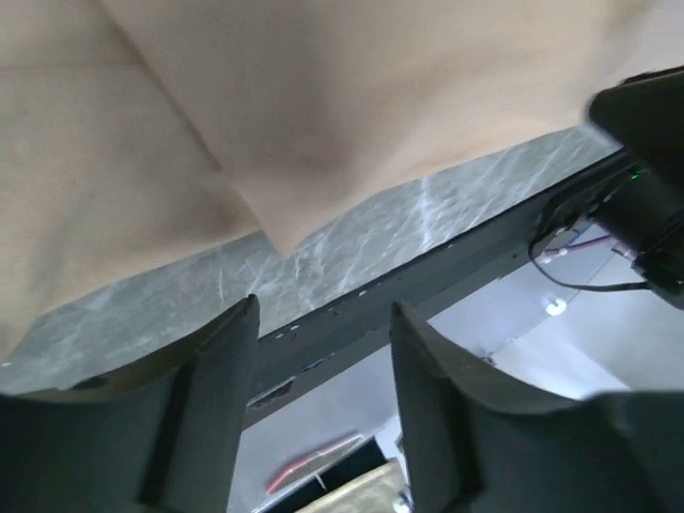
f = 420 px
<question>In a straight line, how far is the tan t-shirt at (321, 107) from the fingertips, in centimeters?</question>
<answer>7.1 centimeters away.</answer>
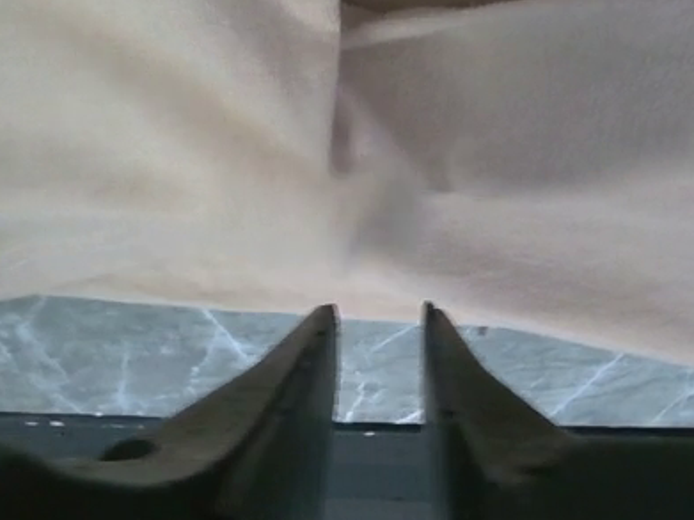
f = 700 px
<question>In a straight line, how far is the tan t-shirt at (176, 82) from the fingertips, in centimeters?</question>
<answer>6.8 centimeters away.</answer>
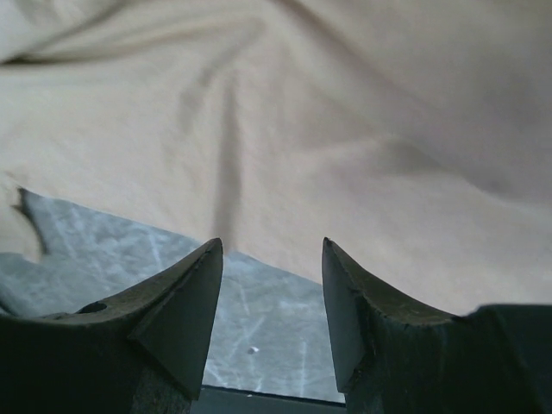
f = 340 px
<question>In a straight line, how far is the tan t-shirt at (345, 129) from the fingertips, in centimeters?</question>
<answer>6.9 centimeters away.</answer>
